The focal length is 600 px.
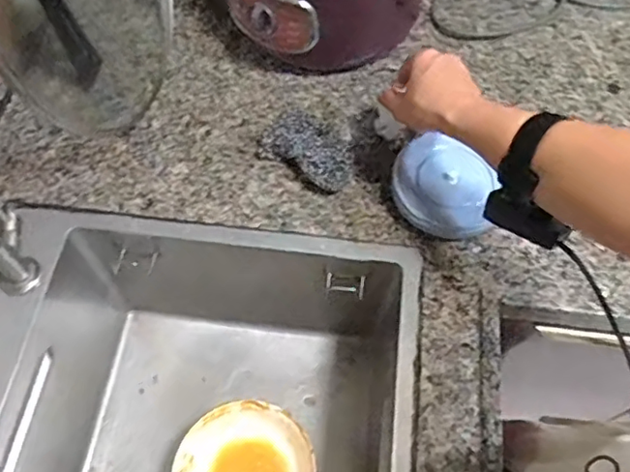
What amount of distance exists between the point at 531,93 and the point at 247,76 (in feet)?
1.16

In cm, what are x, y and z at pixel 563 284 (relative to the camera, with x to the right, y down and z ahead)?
(25.1, 4.9, 60.2)

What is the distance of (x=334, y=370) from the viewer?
2.510 ft

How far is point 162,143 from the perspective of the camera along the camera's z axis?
0.69 meters

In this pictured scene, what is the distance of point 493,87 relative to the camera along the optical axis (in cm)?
73.6

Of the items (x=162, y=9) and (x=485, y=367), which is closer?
(x=485, y=367)

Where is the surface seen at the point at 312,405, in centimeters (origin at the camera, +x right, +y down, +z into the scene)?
(-0.4, 21.6, 75.9)

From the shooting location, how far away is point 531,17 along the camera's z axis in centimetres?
80.2

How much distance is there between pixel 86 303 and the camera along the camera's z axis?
76.7 cm

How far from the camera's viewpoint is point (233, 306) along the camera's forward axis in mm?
771

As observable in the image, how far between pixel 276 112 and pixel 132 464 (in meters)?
0.46

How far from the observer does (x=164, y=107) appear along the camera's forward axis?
2.358 feet

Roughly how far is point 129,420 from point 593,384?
637 millimetres

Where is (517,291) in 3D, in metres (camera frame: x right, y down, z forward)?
(0.203, 0.056, 0.599)

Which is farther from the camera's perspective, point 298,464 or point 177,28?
point 177,28

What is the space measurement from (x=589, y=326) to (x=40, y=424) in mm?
625

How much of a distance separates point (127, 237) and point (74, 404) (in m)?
0.24

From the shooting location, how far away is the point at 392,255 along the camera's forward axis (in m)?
0.61

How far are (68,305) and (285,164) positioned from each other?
33.4 centimetres

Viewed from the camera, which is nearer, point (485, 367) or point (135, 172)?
point (485, 367)

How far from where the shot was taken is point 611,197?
406 mm

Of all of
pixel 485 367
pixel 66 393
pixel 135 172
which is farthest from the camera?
pixel 66 393

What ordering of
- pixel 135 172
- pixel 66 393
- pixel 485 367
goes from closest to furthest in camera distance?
pixel 485 367
pixel 135 172
pixel 66 393
